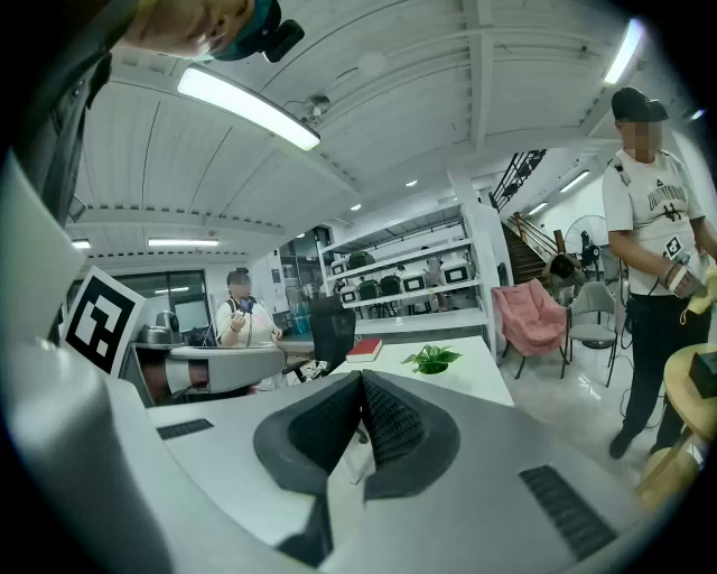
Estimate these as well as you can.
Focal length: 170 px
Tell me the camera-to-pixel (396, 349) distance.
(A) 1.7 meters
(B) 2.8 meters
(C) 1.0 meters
C

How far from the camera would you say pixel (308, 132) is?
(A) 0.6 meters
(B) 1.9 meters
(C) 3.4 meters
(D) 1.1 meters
D

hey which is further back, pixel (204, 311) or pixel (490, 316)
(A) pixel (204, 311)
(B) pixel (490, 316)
A

